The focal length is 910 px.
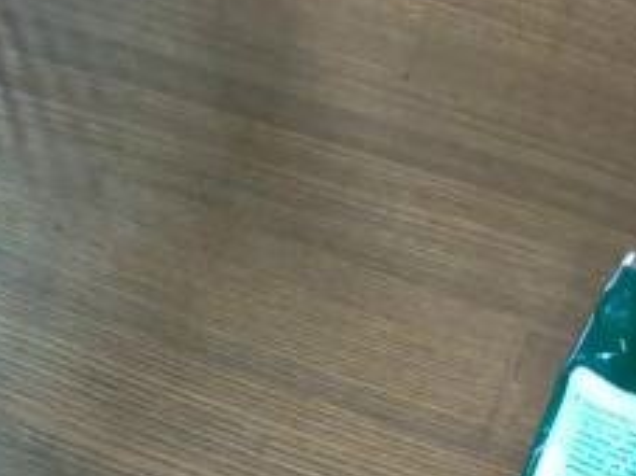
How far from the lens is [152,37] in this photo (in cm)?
34.2

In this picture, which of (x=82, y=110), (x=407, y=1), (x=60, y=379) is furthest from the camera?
(x=407, y=1)

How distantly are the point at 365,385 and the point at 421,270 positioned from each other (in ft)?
0.154

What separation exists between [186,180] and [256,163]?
2.6 centimetres

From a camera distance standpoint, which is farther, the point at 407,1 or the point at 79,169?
the point at 407,1

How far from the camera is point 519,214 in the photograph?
34.3 cm

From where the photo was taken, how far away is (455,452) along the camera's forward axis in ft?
1.052

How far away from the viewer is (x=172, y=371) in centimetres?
31.5

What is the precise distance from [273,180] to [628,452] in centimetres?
15.9

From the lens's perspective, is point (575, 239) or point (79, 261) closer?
point (79, 261)

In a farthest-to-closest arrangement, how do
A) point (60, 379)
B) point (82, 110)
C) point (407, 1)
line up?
point (407, 1), point (82, 110), point (60, 379)

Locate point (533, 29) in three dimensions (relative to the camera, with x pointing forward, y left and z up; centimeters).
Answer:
(36.0, -8.3, 7.9)

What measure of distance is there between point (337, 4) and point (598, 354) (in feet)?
0.531

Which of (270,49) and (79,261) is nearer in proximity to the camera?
(79,261)

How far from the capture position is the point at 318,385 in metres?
0.320

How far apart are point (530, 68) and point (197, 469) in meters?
0.195

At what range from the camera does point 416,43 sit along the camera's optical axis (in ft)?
1.159

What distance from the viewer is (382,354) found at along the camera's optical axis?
325 millimetres

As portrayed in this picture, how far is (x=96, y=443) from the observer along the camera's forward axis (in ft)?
1.006

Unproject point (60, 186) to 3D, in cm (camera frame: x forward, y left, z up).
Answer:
(32.5, 9.2, 1.8)

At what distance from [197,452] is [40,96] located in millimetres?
140

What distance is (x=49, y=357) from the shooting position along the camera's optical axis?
1.022 feet

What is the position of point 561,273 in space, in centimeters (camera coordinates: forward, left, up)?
(34.0, -9.0, -1.3)
